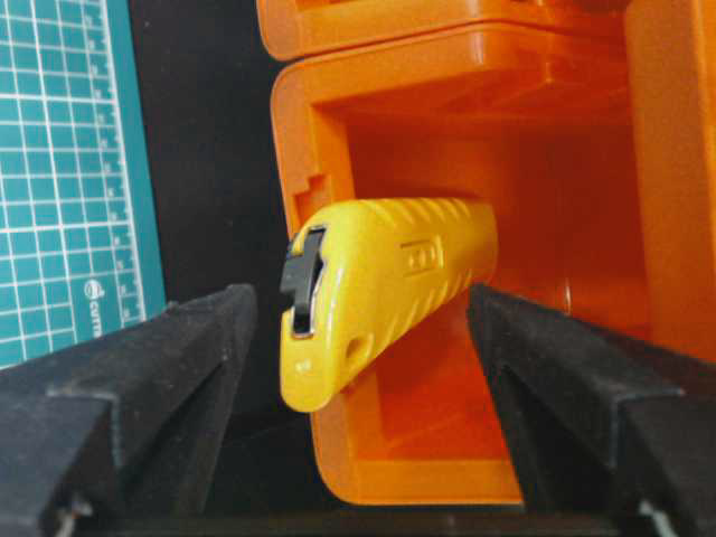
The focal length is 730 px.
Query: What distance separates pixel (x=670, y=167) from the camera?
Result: Measured from the camera, pixel (x=670, y=167) is 11.7cm away.
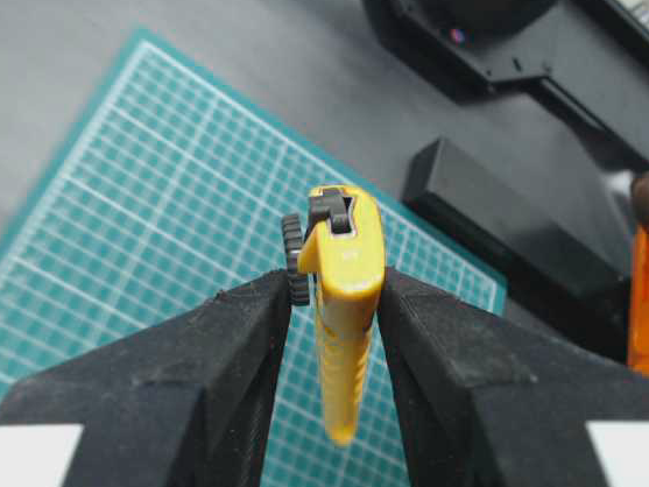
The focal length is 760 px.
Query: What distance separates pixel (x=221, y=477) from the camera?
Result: Measured from the camera, pixel (x=221, y=477) is 10.6cm away.
